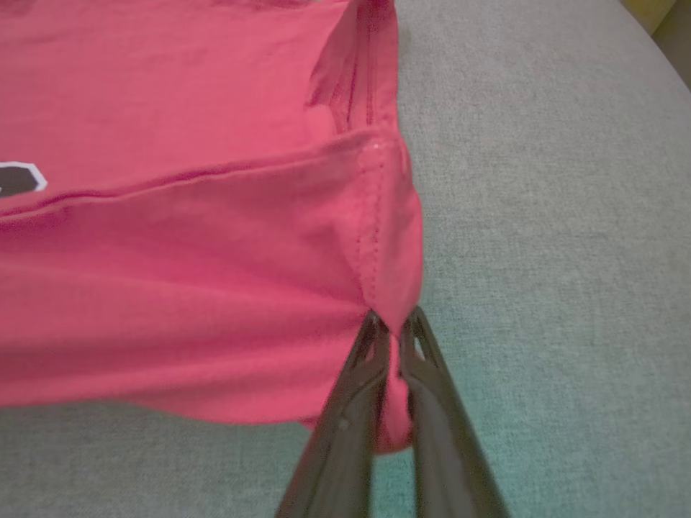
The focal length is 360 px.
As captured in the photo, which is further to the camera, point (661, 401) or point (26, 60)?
point (26, 60)

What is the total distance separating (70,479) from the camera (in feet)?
0.379

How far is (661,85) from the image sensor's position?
8.90 inches

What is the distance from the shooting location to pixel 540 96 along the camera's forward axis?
0.197m

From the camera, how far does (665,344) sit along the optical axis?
13.2cm

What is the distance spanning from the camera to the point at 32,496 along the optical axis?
114mm

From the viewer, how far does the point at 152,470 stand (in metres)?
0.116

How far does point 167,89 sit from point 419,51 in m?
0.134

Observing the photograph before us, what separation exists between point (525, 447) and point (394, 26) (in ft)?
0.730

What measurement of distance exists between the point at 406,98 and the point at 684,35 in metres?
0.539

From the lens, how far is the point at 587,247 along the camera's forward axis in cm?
15.1

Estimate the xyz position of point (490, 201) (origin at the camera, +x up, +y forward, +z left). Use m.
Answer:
(0.027, 0.159, -0.067)

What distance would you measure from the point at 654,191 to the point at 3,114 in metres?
0.316

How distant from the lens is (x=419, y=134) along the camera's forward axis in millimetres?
174

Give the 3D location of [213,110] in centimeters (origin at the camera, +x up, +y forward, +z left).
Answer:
(6.7, 17.4, 5.9)

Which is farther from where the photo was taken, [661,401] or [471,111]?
[471,111]

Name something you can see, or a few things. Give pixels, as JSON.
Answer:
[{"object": "bunched red garment", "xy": [145, 288]}]

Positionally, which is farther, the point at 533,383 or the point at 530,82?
the point at 530,82
